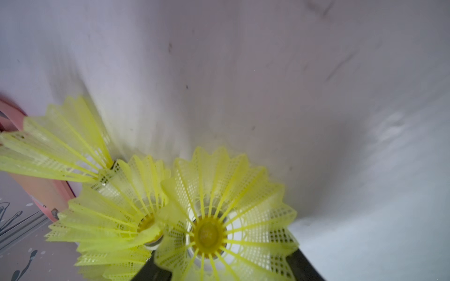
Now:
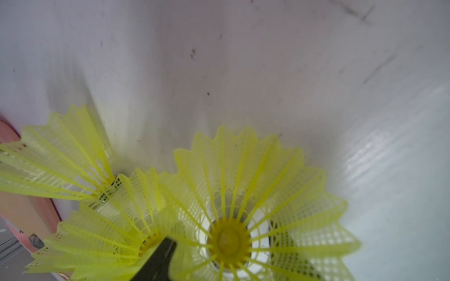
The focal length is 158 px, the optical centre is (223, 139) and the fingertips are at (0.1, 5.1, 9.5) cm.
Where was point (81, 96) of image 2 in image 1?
[78, 87]
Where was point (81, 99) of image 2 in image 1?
[77, 90]
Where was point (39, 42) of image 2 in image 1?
[36, 35]
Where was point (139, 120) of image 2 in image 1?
[129, 110]
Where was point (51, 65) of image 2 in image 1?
[49, 57]
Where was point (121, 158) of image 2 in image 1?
[119, 145]
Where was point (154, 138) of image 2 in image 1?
[144, 127]
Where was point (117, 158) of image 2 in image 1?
[115, 144]
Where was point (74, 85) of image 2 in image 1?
[71, 76]
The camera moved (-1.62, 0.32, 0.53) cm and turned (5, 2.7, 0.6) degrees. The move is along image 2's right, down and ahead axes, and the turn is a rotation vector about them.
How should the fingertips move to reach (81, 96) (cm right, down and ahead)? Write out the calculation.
Same point in image 1: (78, 87)
Lens distortion: small
With the camera's turn undone = (78, 87) rotated by (-5, -2.7, -0.6) degrees = (67, 101)
Shift in x = 67 - 81 = -14 px
Pixels from centre = 67 - 223 = -156 px
Depth = (focal length * move right - pixels from centre * move ahead) / shift = (158 * (-1.62) - (-156) * 0.53) / (-14) = (-255.96 - (-82.68)) / (-14) = -173.28 / (-14) = 12.4 cm
Right of the camera: about -11.2 cm
Down from the camera: about -3.2 cm
From the fingertips = (right, down, depth) - fingertips = (-11.2, -3.2, 12.4) - (0.1, 5.1, 9.5) = (-11.3, -8.3, 2.9) cm
If I closed now, would that point be between the fingertips? no
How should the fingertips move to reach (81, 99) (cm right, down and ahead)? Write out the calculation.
Same point in image 1: (77, 90)
Lens distortion: small
With the camera's turn undone = (77, 90) rotated by (-5, -2.7, -0.6) degrees = (66, 104)
Shift in x = 66 - 81 = -15 px
Pixels from centre = 66 - 223 = -157 px
Depth = (focal length * move right - pixels from centre * move ahead) / shift = (158 * (-1.62) - (-157) * 0.53) / (-15) = (-255.96 - (-83.21)) / (-15) = -172.75 / (-15) = 11.5 cm
Right of the camera = (x - centre x) * depth / focal length = (81 - 223) * 11.5 / 158 = -10.3 cm
Down from the camera = (y - centre y) * depth / focal length = (99 - 139) * 11.5 / 158 = -2.9 cm
From the fingertips = (right, down, depth) - fingertips = (-10.3, -2.9, 11.5) - (0.1, 5.1, 9.5) = (-10.4, -8.0, 2.0) cm
If I closed now, would that point be between the fingertips? no
